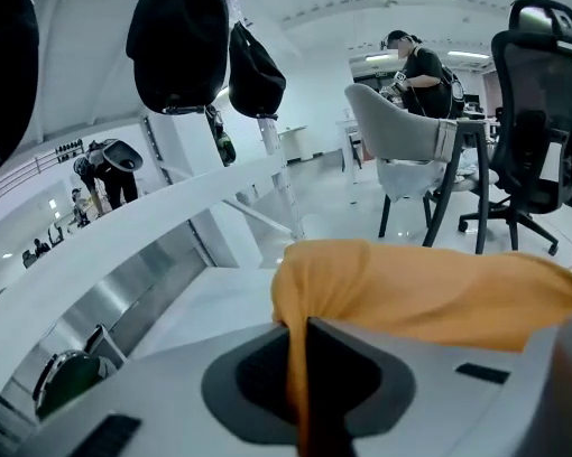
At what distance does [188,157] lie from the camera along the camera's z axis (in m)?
0.670

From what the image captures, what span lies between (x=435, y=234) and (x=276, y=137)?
23.83 inches

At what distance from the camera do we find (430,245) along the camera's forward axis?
469 millimetres

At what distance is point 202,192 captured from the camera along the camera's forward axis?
24.6 cm

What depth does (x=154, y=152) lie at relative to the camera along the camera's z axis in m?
0.649

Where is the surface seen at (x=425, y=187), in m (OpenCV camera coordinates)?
(0.440, -0.137, 0.430)

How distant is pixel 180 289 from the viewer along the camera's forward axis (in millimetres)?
734

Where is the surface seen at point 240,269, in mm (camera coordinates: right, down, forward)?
(-215, 191, 772)

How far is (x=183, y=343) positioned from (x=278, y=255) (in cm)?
74.4

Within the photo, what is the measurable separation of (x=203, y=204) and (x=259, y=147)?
170.52 inches

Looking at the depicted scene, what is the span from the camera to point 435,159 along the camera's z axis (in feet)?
1.154

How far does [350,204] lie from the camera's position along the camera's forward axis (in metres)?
1.541

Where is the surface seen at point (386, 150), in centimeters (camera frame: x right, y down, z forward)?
(32.4, -26.2, 47.4)

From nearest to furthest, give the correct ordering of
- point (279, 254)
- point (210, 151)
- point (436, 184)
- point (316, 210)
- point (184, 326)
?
point (436, 184) < point (184, 326) < point (210, 151) < point (279, 254) < point (316, 210)

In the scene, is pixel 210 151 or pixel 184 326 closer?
pixel 184 326

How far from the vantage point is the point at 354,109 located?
19.60 inches

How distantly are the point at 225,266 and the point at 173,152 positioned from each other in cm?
62.7

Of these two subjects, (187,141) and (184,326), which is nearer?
(184,326)

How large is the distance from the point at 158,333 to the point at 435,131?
1.148 meters

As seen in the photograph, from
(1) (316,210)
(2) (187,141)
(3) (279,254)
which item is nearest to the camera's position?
(2) (187,141)

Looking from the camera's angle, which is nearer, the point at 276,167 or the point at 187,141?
the point at 276,167

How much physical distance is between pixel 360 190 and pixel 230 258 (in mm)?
1555

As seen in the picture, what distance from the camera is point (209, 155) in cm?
77.0
